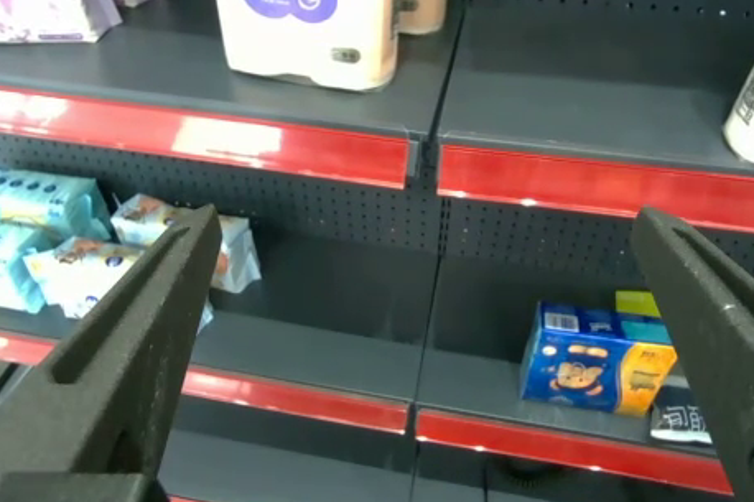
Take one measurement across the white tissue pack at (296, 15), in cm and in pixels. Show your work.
Actual span: about 14.8 cm
Opposite edges: (219, 15), (397, 15)
Span in the image = 397 - 219 = 178 px
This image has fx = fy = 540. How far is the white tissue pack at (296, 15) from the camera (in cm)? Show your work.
Distance from the camera = focal length * actual span / span in the image = 540 * 14.8 / 178 = 44.9 cm
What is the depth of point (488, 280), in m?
0.820
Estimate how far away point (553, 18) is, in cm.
58.6
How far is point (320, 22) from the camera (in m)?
0.424
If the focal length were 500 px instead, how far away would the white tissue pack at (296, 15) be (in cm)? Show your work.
Distance from the camera = focal length * actual span / span in the image = 500 * 14.8 / 178 = 41.6 cm
